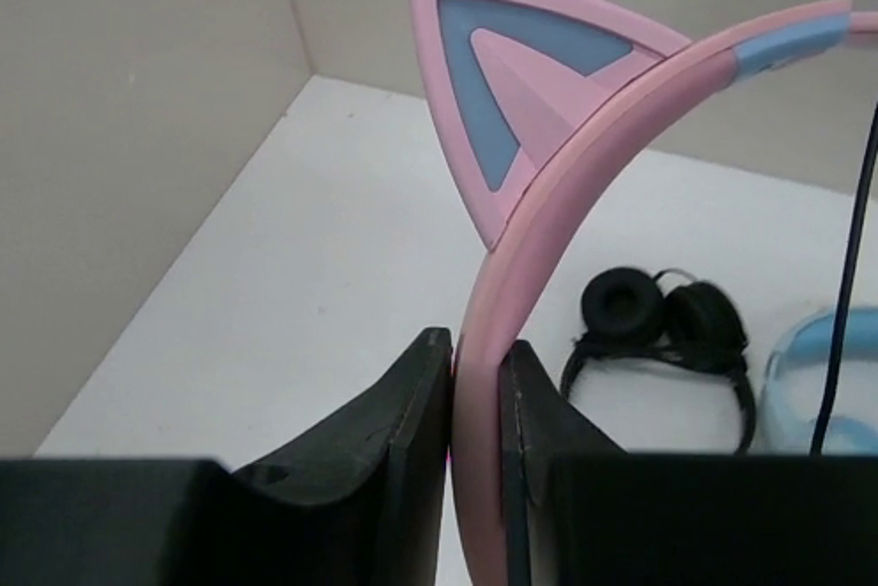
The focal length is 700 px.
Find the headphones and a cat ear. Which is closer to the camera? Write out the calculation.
Headphones: at (689, 330), depth: about 53.9 cm
Cat ear: at (521, 59), depth: about 13.5 cm
Comparison: 13.5 < 53.9
Answer: cat ear
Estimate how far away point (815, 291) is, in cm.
60.9
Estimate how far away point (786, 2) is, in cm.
54.3
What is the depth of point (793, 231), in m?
0.649
